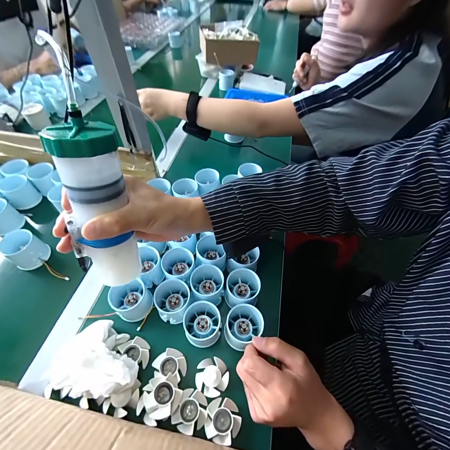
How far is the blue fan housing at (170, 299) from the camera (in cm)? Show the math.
Edges: (172, 278), (172, 324)
True size ≈ 7.0 cm
Size in pixels = 324 - 278 = 46 px
Focal length ≈ 230 px
Distance from the camera = focal length * true size / size in pixels = 230 * 7.0 / 46 = 35.0 cm
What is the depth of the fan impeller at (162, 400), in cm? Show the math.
Edges: (160, 373), (160, 420)
True size ≈ 5.7 cm
Size in pixels = 420 - 373 = 47 px
Distance from the camera = focal length * true size / size in pixels = 230 * 5.7 / 47 = 27.9 cm
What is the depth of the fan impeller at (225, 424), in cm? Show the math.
Edges: (226, 397), (226, 446)
True size ≈ 6.0 cm
Size in pixels = 446 - 397 = 49 px
Distance from the camera = focal length * true size / size in pixels = 230 * 6.0 / 49 = 28.2 cm
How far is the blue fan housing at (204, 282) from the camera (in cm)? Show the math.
Edges: (206, 264), (206, 301)
True size ≈ 6.0 cm
Size in pixels = 301 - 264 = 37 px
Distance from the camera = focal length * true size / size in pixels = 230 * 6.0 / 37 = 37.3 cm
